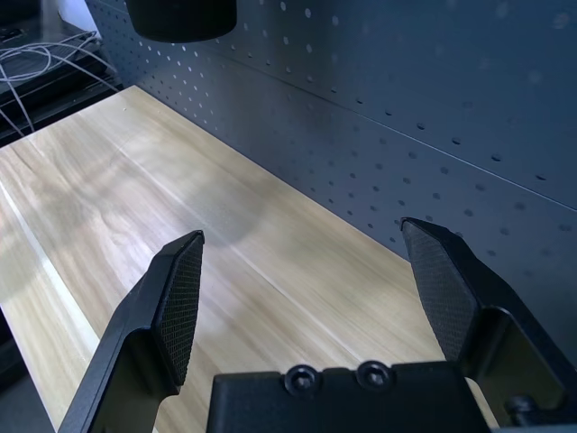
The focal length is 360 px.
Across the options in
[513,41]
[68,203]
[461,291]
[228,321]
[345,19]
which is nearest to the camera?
[461,291]

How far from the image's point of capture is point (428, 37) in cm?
18.5

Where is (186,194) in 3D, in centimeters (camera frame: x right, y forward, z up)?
(-10.3, 37.8, 2.3)

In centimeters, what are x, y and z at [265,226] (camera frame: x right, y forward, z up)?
(-1.7, 34.3, -1.0)

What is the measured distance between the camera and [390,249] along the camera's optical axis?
12.41 inches

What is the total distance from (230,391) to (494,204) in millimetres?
206

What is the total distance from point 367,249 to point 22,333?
0.30 metres

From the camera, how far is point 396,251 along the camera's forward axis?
0.31 meters

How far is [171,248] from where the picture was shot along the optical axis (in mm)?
109

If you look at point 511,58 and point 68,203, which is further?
point 68,203

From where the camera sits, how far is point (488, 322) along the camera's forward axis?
0.264 ft

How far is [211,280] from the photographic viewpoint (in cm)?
30.9

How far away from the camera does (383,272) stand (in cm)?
30.5

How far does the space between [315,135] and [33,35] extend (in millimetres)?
875

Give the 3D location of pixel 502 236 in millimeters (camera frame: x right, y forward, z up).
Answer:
(138, 221, -13)

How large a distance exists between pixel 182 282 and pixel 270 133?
0.26m

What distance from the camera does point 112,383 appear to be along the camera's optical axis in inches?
2.76

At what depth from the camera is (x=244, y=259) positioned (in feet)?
1.05

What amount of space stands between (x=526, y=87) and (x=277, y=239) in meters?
0.22

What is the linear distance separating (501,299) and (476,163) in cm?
14.8

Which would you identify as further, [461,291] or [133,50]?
[133,50]

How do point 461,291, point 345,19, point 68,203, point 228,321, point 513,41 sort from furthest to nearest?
point 68,203, point 228,321, point 345,19, point 513,41, point 461,291

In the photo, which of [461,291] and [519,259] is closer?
[461,291]
